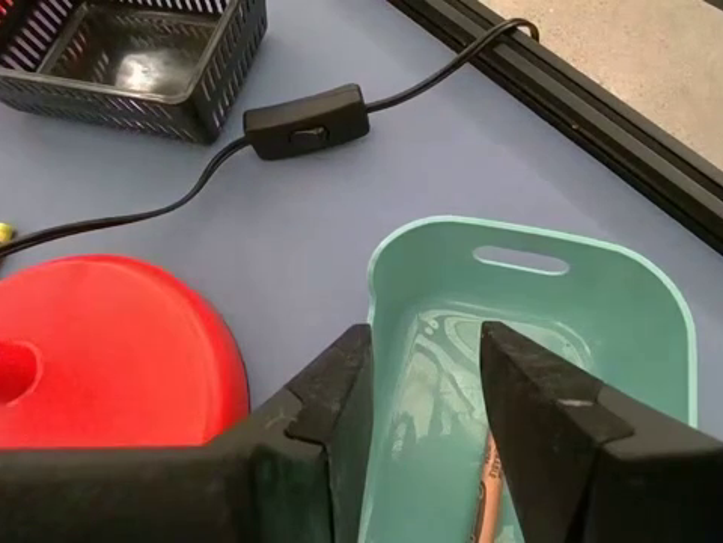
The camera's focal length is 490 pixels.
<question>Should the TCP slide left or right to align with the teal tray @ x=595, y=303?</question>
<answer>right</answer>
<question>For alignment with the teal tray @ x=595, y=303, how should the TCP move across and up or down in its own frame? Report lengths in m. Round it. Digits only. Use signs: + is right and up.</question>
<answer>(0.07, -0.02)</answer>
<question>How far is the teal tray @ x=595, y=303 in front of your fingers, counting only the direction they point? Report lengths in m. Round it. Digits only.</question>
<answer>0.07</answer>
